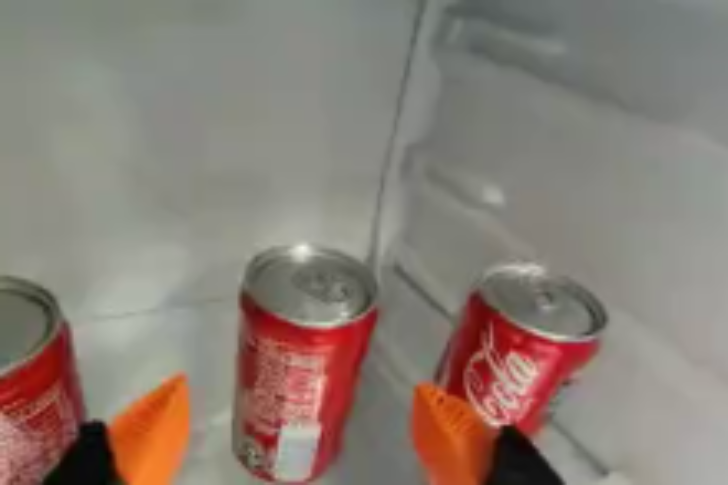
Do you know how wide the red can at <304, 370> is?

Approximately 51 mm

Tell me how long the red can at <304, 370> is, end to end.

Approximately 110 mm

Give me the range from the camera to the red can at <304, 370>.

Approximately 189 mm

